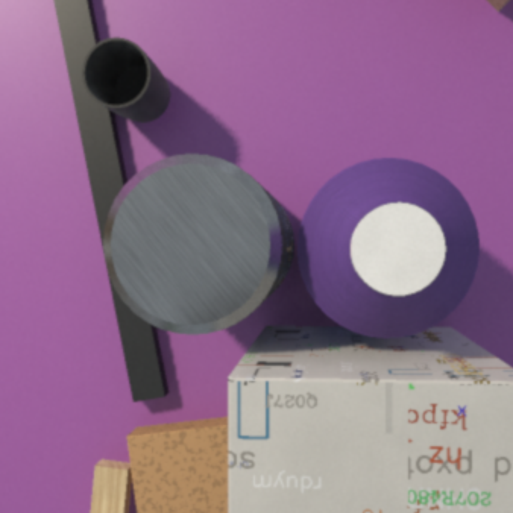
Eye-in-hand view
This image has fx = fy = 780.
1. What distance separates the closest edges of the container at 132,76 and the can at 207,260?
41 millimetres.
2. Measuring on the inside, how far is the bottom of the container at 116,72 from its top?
46 millimetres.
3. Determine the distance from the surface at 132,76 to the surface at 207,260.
157 millimetres.
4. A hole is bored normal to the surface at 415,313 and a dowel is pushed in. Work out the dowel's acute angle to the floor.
37 deg.
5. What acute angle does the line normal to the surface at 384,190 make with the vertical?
53 deg.
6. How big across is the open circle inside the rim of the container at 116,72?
29 millimetres.
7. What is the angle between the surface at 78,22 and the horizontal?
0 deg.
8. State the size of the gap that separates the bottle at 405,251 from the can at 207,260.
5 millimetres.
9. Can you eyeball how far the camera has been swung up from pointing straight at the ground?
5 deg.
